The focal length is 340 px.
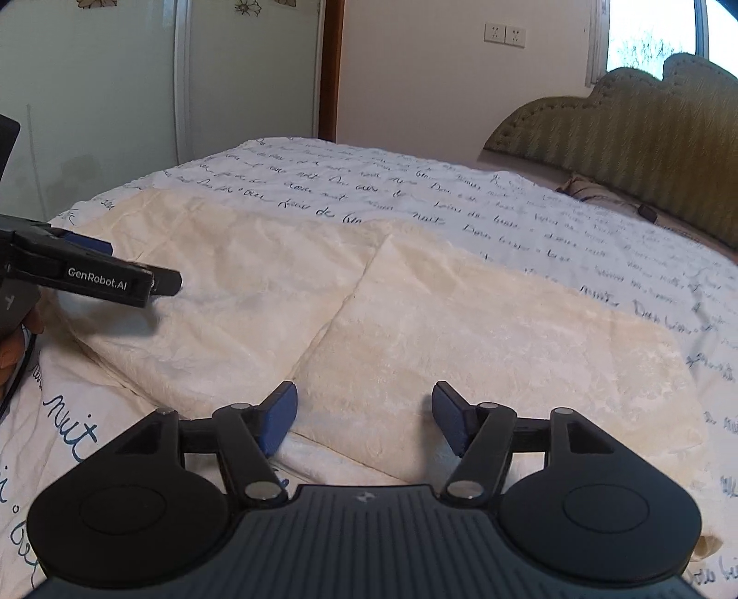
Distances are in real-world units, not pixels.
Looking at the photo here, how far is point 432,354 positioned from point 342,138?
1.648 meters

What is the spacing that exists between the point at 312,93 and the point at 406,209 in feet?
4.363

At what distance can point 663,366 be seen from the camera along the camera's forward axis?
0.217 meters

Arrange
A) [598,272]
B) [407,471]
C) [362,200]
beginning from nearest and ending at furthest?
[407,471], [598,272], [362,200]

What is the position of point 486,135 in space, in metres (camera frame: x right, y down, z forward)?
(0.516, -0.770, 1.296)

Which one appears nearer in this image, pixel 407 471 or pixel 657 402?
pixel 407 471

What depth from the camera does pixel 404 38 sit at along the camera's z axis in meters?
1.185

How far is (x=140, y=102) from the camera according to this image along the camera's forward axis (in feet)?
2.124

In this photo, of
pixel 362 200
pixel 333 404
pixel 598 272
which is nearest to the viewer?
pixel 333 404

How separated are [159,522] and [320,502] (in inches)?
1.16

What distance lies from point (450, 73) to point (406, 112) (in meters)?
0.288

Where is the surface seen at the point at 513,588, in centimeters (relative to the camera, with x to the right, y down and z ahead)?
(2.0, 3.8, 3.3)

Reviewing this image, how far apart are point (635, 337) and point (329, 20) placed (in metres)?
1.736

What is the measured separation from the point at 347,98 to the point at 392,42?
0.366 meters

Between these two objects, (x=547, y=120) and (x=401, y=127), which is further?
(x=401, y=127)

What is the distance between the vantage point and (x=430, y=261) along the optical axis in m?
0.271

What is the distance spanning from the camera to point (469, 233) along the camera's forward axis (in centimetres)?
38.4

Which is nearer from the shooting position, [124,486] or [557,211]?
[124,486]

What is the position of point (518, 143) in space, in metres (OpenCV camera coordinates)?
(0.628, -0.709, 1.223)

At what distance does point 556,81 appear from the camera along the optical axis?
103.6cm

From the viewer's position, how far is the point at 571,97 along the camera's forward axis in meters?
1.028

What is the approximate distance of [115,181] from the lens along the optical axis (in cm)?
68.4

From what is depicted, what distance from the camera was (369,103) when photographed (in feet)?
4.681
